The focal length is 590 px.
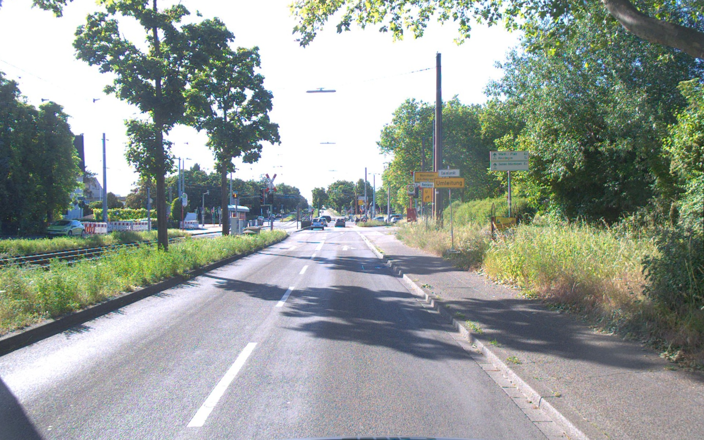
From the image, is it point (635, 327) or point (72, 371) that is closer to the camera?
point (72, 371)

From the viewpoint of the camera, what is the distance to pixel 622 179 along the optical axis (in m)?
21.8

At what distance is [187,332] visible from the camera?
8.05 metres

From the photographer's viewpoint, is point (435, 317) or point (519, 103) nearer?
point (435, 317)

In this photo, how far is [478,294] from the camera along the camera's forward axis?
11.4 meters

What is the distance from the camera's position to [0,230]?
4253 centimetres

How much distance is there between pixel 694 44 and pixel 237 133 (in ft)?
68.4

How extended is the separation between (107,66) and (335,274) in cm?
833

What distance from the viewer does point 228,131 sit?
85.2 feet

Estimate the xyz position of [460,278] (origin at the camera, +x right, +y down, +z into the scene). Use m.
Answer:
(2.44, 1.41, 14.01)

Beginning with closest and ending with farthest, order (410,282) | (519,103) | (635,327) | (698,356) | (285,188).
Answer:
(698,356) < (635,327) < (410,282) < (519,103) < (285,188)

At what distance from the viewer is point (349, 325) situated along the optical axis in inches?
340

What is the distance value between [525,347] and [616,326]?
1403 millimetres

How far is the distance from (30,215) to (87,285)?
41980mm

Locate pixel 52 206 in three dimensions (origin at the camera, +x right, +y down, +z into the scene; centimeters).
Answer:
(-2542, -82, 4928)

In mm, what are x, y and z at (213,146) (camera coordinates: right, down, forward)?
(-6670, -3085, 27283)

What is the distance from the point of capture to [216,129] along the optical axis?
92.1 ft

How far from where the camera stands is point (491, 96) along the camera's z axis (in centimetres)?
2728

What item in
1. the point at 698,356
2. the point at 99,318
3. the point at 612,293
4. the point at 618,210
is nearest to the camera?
the point at 698,356

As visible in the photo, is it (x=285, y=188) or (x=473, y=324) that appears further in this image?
(x=285, y=188)

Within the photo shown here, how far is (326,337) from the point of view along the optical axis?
25.5 ft

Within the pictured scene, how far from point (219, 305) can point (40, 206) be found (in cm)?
4521

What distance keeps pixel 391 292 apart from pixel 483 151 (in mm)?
67945
